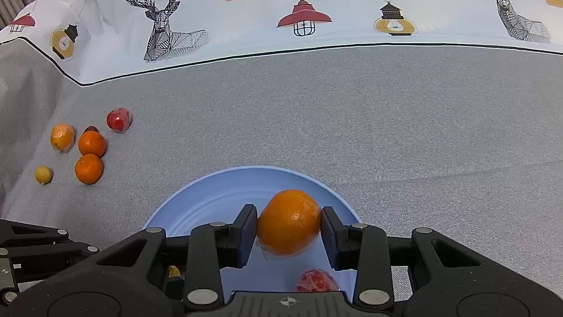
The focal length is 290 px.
left or right: which way does the small yellow fruit seen at x=42, y=174 go to reach the orange seen at x=288, y=223?
right
In the photo, does the orange seen at x=288, y=223 lie right or left of the orange-yellow fruit seen at x=63, y=135?
right
With the blue plate seen at x=217, y=196 as the reference, is the orange-yellow fruit seen at x=63, y=135 to its left or right in the image?
left
Is the orange seen at x=288, y=223 farther from the camera than the orange-yellow fruit seen at x=63, y=135? Answer farther if so, closer if not.
closer
Vertically in the image, from the blue plate seen at x=217, y=196 to the orange-yellow fruit seen at x=63, y=135: up or down?
up
Based on the photo, is the orange seen at x=288, y=223 too wide to grip with fingers that open to 40 mm? Answer yes or no.
no
Compared with the orange seen at x=288, y=223, is the orange-yellow fruit seen at x=63, y=135 down or up in the picture?
up
Can you tell whether the small yellow fruit seen at x=42, y=174 is farther from the camera or closer to it than the orange seen at x=288, y=223?
farther
